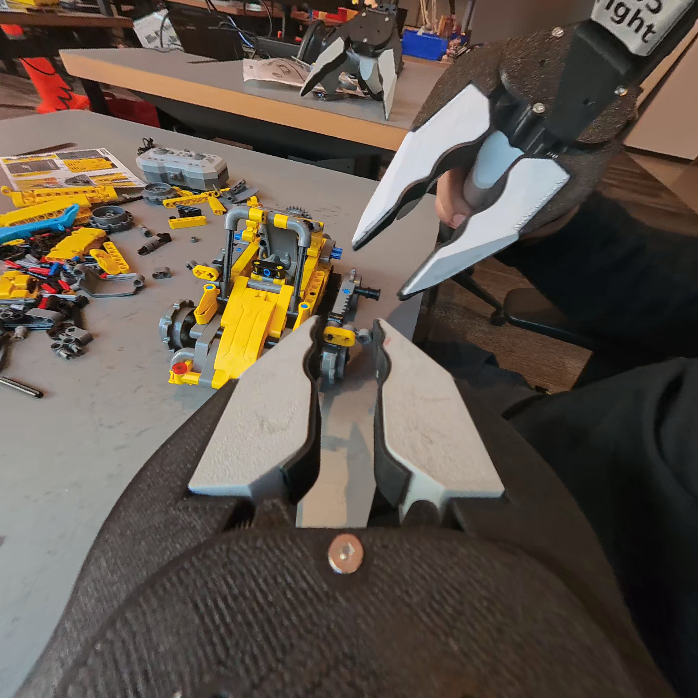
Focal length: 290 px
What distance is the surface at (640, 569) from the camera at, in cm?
That's 12.3 centimeters.
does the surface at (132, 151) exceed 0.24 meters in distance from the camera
Yes
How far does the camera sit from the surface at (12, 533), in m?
I'd say 0.140 meters.
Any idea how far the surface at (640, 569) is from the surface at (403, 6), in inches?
Approximately 226.5 inches.
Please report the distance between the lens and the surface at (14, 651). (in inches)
It's about 4.6 inches away.
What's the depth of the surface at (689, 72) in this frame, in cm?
It's roughly 339.1 centimeters from the lens.
